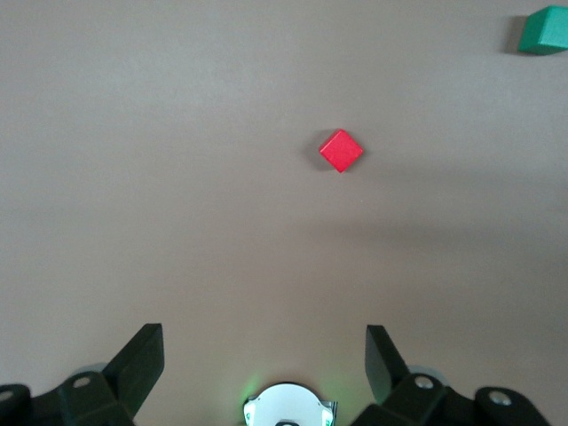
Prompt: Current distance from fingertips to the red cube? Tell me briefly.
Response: 41.4 cm away.

